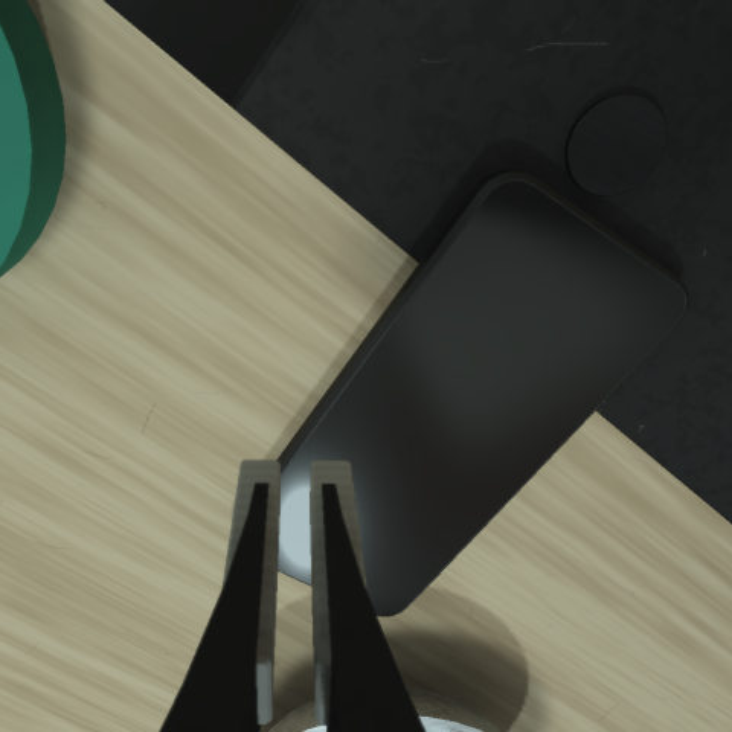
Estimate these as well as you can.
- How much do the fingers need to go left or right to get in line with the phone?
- 52 millimeters right, more or less.
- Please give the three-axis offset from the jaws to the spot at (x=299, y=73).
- Looks like 0 millimeters right, 65 millimeters up and 79 millimeters forward.
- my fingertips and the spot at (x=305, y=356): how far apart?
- About 79 millimeters.
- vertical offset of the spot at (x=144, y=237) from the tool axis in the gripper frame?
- Roughly 24 millimeters up.
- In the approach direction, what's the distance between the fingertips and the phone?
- About 71 millimeters along the axis.
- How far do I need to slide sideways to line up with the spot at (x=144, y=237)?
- My estimate is 42 millimeters left.
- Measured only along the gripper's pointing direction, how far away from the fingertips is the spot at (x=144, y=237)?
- I'd say 77 millimeters.
